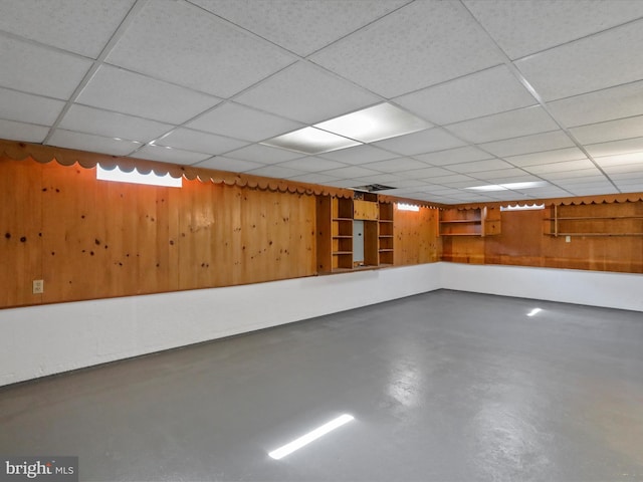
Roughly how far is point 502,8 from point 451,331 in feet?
14.0

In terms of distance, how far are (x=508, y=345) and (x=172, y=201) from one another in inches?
175

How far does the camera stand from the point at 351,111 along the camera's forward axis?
216 centimetres

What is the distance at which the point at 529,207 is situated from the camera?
7496mm

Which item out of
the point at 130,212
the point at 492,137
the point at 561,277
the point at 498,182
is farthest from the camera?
the point at 561,277

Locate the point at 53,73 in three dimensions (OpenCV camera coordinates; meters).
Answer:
(-1.31, -0.82, 1.63)

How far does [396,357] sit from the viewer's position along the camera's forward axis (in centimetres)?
366

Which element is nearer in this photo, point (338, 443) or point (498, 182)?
point (338, 443)

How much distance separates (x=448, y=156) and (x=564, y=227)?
5.53 meters

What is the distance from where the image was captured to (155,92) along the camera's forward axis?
1.87 meters

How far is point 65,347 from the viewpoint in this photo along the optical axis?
324 centimetres

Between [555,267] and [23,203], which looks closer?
[23,203]

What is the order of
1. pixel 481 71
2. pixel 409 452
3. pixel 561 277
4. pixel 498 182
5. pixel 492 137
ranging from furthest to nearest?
1. pixel 561 277
2. pixel 498 182
3. pixel 492 137
4. pixel 409 452
5. pixel 481 71

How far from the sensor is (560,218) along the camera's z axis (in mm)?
7117

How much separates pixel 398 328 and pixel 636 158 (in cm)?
330

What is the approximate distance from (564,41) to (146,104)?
7.12 ft

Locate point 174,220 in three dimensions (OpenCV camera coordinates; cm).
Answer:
(-177, -25, 399)

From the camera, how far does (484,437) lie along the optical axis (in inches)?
86.3

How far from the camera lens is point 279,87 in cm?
181

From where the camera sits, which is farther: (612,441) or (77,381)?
(77,381)

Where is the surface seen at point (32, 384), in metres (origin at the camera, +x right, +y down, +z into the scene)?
(-2.60, 1.29, 2.99)

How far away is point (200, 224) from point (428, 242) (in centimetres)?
599

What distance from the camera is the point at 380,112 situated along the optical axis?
220 cm
